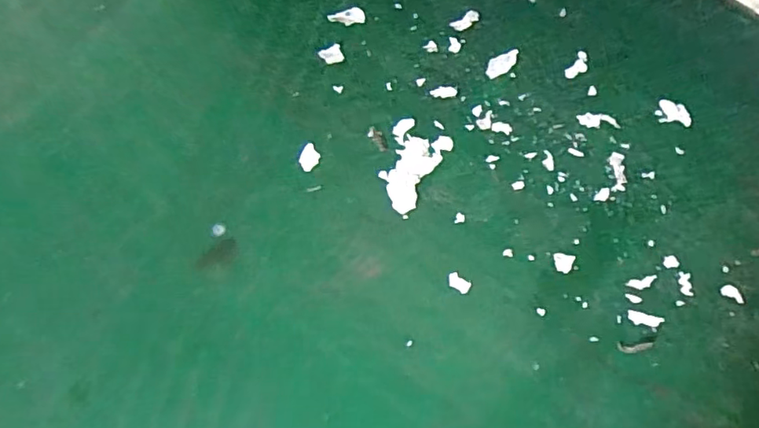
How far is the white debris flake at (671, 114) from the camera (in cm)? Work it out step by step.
Opposite edges: (654, 112), (692, 119)
Real size ≈ 4.9 cm
Size in pixels = sqrt((692 - 654)^2 + (119 - 112)^2) = 39 px
Focal length ≈ 570 px
Distance from the camera = focal length * real size / size in pixels = 570 * 4.9 / 39 = 71.6 cm
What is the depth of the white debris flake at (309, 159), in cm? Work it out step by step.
Opposite edges: (303, 146), (316, 166)
Real size ≈ 3.0 cm
Size in pixels = sqrt((316 - 303)^2 + (166 - 146)^2) = 24 px
Distance from the camera = focal length * real size / size in pixels = 570 * 3.0 / 24 = 71.2 cm
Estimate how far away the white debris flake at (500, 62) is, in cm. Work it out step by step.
Opposite edges: (485, 72), (517, 57)
Real size ≈ 4.9 cm
Size in pixels = sqrt((517 - 485)^2 + (72 - 57)^2) = 35 px
Distance from the camera = focal length * real size / size in pixels = 570 * 4.9 / 35 = 79.8 cm
